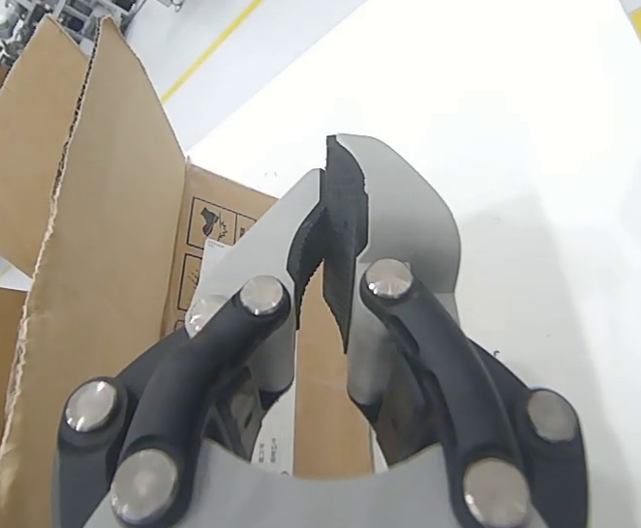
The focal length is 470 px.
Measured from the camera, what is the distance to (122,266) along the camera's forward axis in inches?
7.06

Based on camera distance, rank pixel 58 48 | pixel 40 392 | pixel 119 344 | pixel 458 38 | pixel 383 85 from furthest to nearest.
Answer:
pixel 383 85
pixel 458 38
pixel 58 48
pixel 119 344
pixel 40 392

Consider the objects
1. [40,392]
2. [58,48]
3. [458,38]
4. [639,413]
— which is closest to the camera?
[40,392]

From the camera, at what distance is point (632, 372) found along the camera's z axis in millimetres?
227

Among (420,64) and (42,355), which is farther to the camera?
(420,64)

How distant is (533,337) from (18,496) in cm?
24.1

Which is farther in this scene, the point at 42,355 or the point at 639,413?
the point at 639,413

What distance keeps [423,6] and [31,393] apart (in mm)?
418

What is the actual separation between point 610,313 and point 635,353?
0.071 ft

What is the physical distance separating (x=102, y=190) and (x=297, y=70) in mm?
430

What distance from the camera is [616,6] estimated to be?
263mm

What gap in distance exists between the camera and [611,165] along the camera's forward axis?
251 millimetres

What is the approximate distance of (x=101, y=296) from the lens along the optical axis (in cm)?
16.8

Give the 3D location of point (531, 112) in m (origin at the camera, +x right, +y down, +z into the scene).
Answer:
(0.138, -0.098, 0.296)

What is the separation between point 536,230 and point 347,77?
0.903 feet

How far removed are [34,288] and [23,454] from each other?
0.045m

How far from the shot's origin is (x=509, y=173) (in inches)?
11.82

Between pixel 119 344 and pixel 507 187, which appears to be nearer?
pixel 119 344

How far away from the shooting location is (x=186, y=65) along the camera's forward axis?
2950 mm

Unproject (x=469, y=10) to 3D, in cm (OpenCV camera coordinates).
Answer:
(12.1, -20.9, 35.6)

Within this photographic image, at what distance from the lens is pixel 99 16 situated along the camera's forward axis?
4.944 metres

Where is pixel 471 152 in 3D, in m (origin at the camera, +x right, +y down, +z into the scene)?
(0.105, -0.077, 0.327)

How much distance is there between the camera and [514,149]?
0.300 metres
